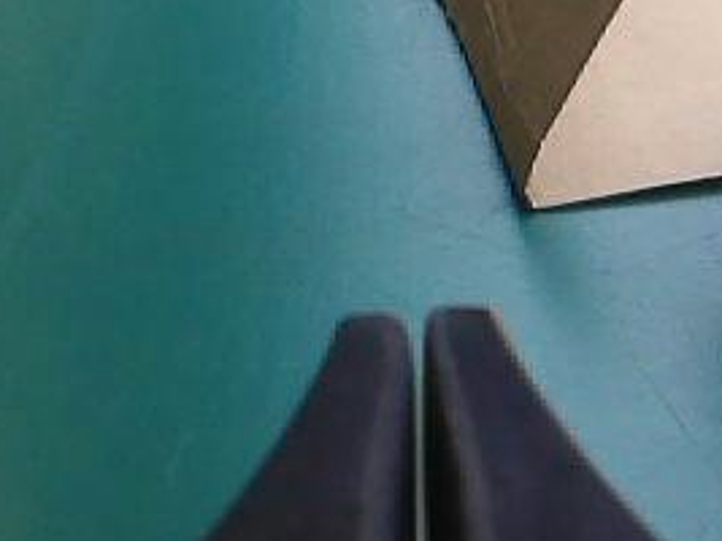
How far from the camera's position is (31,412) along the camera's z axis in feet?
1.14

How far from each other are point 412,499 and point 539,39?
0.30 meters

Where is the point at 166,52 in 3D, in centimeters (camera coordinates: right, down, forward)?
(-6.4, -7.1, 43.8)

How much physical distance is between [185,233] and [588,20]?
0.13 m

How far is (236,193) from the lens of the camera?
0.39m

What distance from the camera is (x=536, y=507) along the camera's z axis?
0.284ft

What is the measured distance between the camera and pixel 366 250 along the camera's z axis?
0.38 metres

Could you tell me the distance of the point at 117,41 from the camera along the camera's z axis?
17.40 inches

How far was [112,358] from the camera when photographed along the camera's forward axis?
35.7cm

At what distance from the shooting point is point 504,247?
14.81 inches

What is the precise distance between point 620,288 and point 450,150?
0.07m

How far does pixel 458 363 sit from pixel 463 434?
0.01 m

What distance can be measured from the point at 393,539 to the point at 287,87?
345 mm

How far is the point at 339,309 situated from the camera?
364 mm

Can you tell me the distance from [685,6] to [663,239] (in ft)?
0.36

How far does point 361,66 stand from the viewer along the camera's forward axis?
0.43 m

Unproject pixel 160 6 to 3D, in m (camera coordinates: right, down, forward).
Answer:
(-0.069, -0.090, 0.455)

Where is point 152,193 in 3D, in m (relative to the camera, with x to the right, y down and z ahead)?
(-0.061, -0.023, 0.395)
